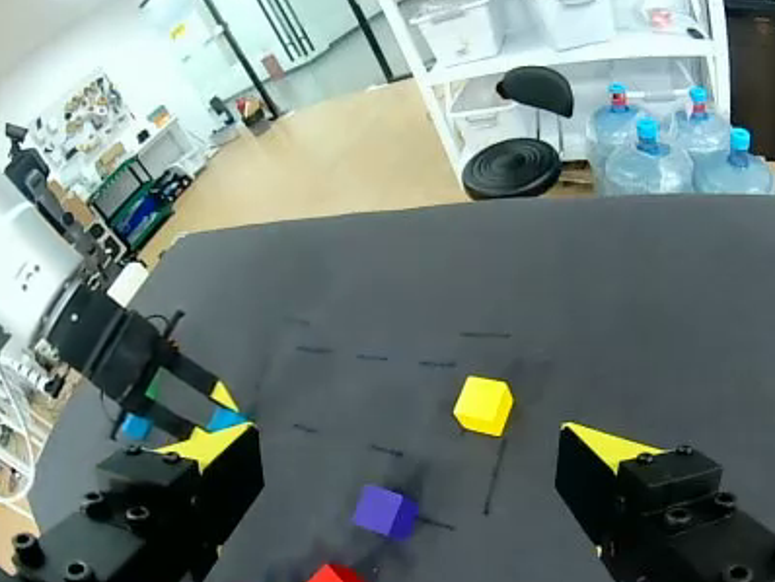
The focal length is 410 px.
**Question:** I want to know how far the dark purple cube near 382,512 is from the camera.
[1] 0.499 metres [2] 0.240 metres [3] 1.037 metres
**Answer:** 2

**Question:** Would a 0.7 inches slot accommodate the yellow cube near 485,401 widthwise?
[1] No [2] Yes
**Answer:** 1

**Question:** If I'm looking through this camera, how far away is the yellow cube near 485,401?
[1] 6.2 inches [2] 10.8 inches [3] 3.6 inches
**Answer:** 2

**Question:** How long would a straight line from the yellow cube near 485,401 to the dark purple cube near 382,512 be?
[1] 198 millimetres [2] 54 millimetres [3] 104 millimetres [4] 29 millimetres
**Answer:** 3

